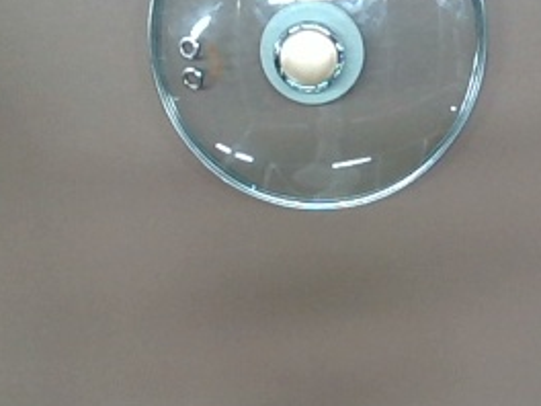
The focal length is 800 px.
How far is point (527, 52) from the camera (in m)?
0.557
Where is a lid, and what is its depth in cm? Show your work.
Pixel: (318, 11)
Opposite edges: (150, 37), (484, 37)
Apparent size = 484 − 150 = 334 px
True size ≈ 23.6 cm
Depth = focal length × true size ÷ apparent size = 800 × 23.6 ÷ 334 = 56.5 cm
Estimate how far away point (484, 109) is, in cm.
57.1
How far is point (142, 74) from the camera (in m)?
0.573
